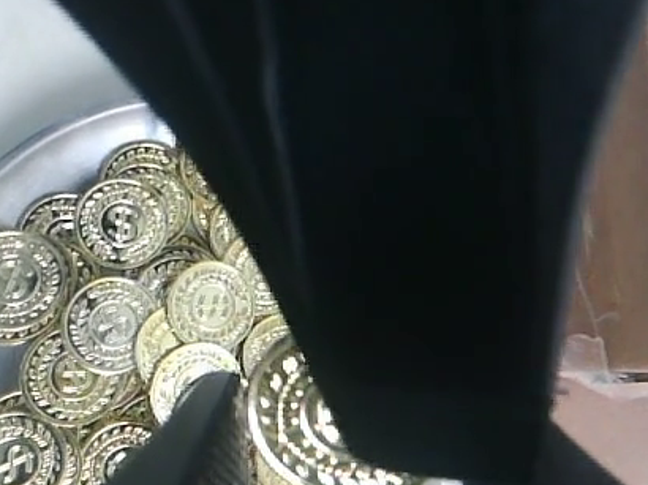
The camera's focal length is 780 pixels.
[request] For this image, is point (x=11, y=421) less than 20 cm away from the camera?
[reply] No
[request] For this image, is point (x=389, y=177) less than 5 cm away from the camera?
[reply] No
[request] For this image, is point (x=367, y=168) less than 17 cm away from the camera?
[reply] Yes
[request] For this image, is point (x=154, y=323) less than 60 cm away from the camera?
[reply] Yes
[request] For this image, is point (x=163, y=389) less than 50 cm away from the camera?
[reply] Yes
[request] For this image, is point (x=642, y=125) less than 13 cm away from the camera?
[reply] No
